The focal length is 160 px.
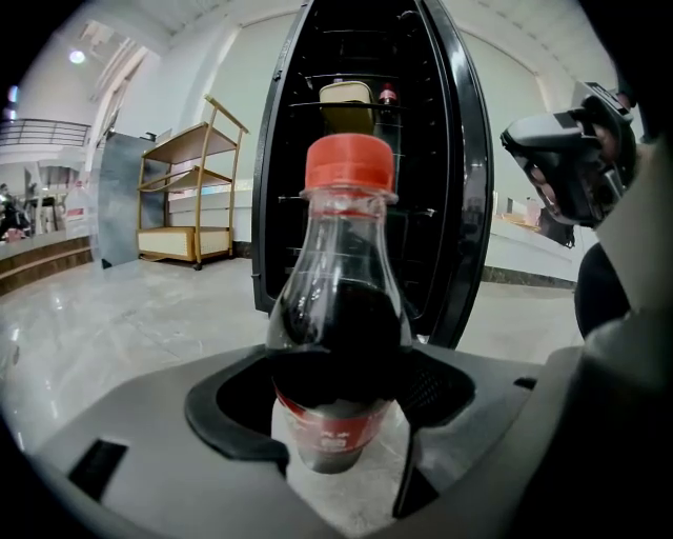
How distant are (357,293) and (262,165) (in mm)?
307

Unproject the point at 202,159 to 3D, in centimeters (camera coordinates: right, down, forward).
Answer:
(-60.9, -49.4, 51.7)

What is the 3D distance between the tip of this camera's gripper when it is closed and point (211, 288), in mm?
546

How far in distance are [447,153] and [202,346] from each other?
557 millimetres

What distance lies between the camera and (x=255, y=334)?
28.5cm

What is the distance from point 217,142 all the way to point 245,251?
660 mm

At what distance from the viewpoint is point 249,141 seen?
874 millimetres

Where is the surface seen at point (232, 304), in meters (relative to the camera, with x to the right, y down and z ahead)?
(-0.276, 0.103, 0.381)

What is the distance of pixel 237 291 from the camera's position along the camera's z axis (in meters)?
0.468

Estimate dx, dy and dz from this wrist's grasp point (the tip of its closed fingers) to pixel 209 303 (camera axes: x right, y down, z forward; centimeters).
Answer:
(-35.2, 4.8, 25.5)

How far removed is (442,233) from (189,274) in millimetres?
887

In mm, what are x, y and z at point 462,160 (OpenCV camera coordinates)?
(218, -182, 197)

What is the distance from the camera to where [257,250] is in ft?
0.962

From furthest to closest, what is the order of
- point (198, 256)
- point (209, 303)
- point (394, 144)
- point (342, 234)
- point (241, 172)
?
point (241, 172) > point (198, 256) > point (394, 144) > point (209, 303) > point (342, 234)

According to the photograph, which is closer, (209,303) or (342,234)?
(342,234)

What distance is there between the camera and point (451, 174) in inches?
8.39

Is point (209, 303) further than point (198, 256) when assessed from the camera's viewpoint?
No

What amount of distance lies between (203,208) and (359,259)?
1232 mm

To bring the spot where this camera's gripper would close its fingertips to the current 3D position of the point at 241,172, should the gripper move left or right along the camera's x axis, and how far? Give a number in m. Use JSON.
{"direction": "left", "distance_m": 0.659}

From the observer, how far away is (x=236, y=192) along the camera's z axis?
0.793 meters

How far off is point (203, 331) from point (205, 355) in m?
0.078

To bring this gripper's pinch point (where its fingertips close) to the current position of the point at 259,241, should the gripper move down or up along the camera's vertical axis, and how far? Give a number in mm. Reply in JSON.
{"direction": "up", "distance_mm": 102}

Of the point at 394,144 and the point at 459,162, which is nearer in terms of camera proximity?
the point at 459,162

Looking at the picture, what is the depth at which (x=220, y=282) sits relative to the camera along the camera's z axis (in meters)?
0.512

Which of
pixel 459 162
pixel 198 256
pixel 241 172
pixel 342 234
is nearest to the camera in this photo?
pixel 342 234

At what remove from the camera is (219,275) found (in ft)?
1.929

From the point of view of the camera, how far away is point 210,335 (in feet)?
0.832
